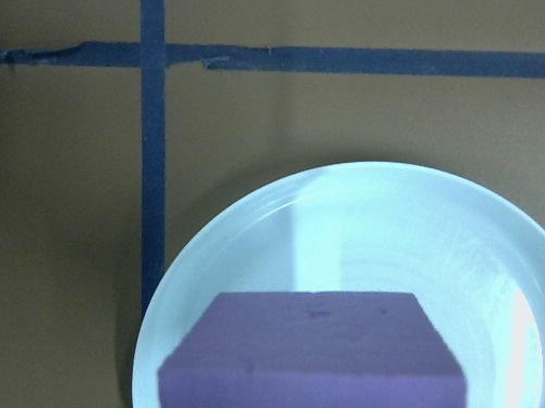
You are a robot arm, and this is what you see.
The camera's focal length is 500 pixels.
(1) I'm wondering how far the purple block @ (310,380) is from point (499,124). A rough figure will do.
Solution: 15 centimetres
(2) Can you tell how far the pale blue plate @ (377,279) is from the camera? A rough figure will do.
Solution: 21 centimetres
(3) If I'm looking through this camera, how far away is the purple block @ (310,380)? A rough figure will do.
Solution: 11 centimetres
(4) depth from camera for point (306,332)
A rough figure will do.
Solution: 13 centimetres
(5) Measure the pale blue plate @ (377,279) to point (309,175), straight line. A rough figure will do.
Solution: 5 centimetres
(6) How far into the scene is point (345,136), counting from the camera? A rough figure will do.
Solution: 21 centimetres
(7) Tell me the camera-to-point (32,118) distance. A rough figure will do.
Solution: 21 centimetres
